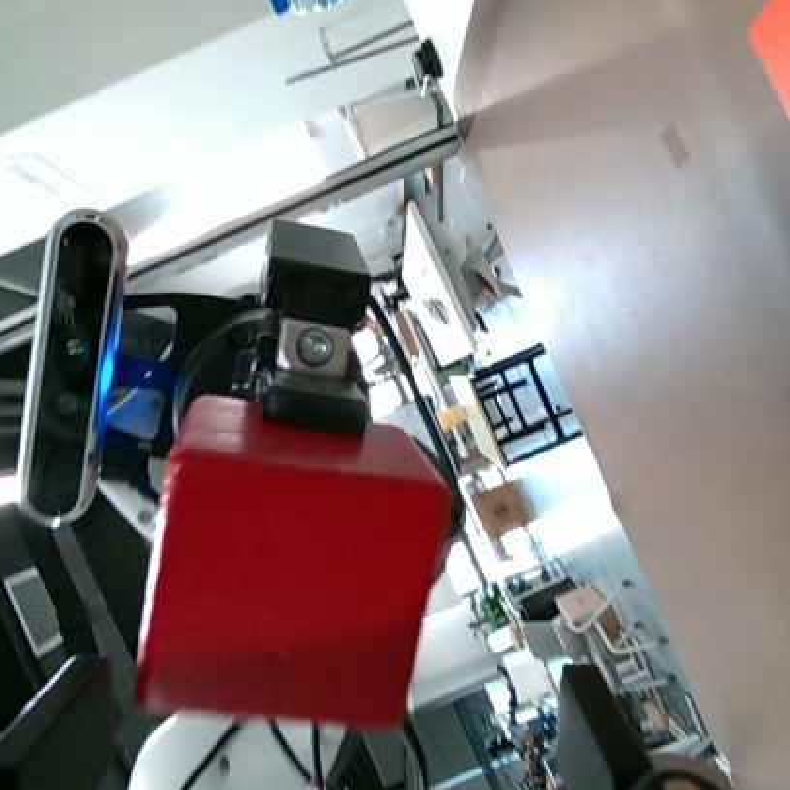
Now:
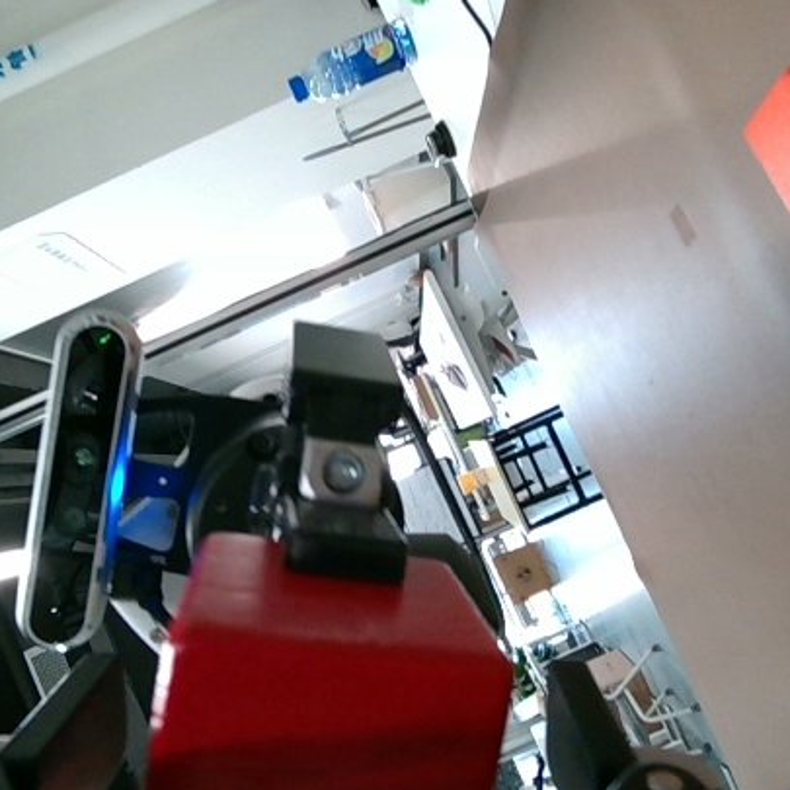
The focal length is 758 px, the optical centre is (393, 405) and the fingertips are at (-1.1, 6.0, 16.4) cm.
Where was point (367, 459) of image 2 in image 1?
[336, 336]
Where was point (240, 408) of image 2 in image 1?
[221, 307]
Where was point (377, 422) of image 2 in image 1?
[346, 308]
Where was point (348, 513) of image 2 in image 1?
[317, 381]
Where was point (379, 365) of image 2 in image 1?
[350, 260]
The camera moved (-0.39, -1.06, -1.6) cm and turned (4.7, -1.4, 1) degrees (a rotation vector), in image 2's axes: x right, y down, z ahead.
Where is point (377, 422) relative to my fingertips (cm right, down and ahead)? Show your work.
Same point in image 1: (346, 308)
Lens distortion: small
Without the rotation = (346, 308) rotated by (-4.7, 1.4, -1) degrees = (364, 371)
Parallax in y = 371 - 422 = -51 px
Pixels from centre = 371 - 405 = -34 px
Depth = (focal length · move down - pixels from centre · move ahead) / parallax = (758 · (-1.06) - (-34) · (-1.6)) / (-51) = (-803.48 - 54.4) / (-51) = -857.88 / (-51) = 16.8 cm
Right of the camera = (x - centre x) · depth / focal length = (377 - 393) · 16.8 / 758 = -0.4 cm
Down from the camera = (y - centre y) · depth / focal length = (422 - 405) · 16.8 / 758 = 0.4 cm
Offset = (right, down, depth) - fingertips = (-0.4, 0.4, 16.8) - (-1.1, 6.0, 16.4) = (0.7, -5.6, 0.4) cm
Between the fingers? no
